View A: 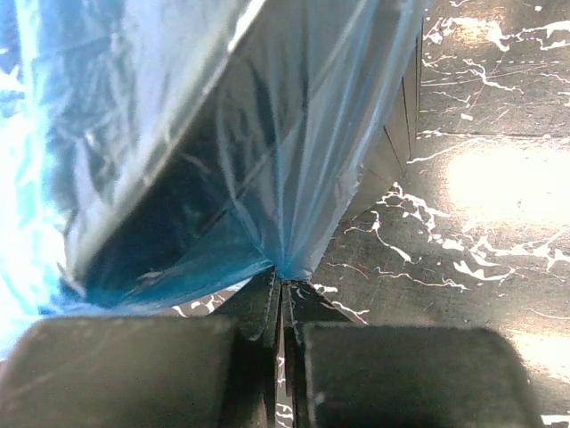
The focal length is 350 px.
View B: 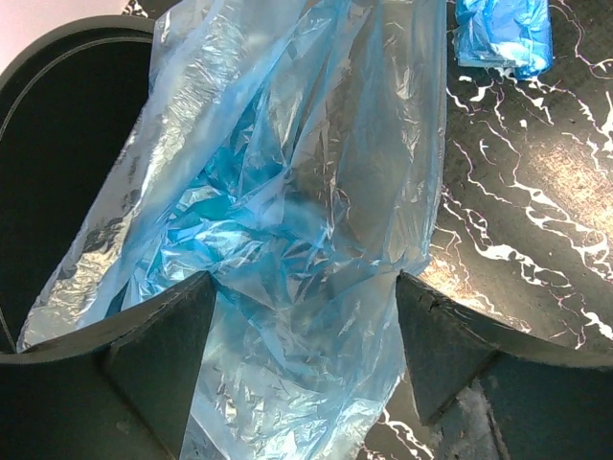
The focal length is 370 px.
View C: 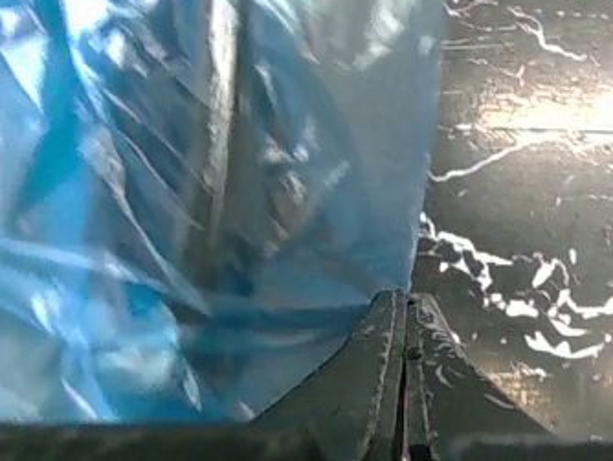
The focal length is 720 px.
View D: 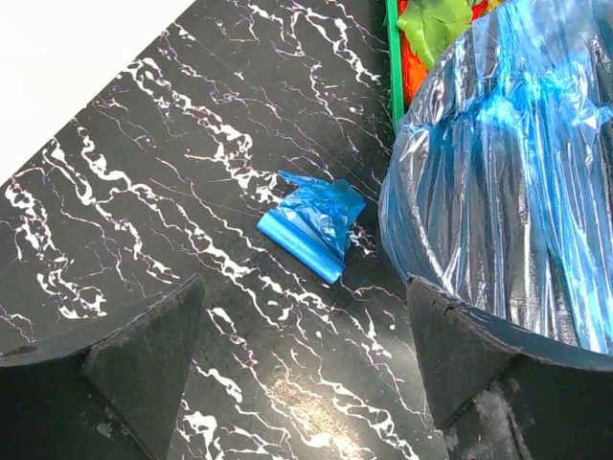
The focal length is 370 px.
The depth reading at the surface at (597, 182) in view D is 20.3 centimeters.
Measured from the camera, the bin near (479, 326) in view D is 9.0 centimeters away.
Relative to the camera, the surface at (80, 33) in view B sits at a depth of 17.6 centimeters.
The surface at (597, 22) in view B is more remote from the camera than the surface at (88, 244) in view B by 19.0 centimeters.
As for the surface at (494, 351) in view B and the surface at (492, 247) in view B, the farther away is the surface at (492, 247) in view B.
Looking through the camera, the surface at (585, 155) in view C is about 32.4 centimeters away.
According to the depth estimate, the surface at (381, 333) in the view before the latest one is 11.8 centimeters from the camera.
